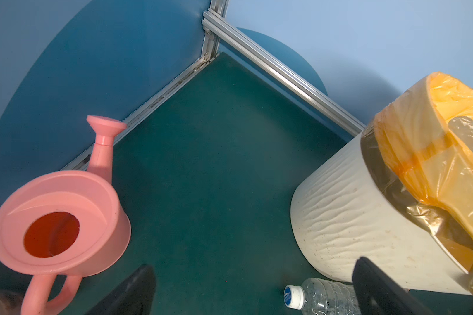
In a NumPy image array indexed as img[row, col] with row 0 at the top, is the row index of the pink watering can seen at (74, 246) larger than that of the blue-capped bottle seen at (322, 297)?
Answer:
no
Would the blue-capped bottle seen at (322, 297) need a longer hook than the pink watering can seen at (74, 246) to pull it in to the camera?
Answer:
yes
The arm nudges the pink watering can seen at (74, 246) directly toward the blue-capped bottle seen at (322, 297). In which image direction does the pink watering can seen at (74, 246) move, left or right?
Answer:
right
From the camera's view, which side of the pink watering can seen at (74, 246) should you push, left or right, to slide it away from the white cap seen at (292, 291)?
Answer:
right
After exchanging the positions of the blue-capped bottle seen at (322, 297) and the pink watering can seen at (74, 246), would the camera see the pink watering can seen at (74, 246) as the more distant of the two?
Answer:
yes
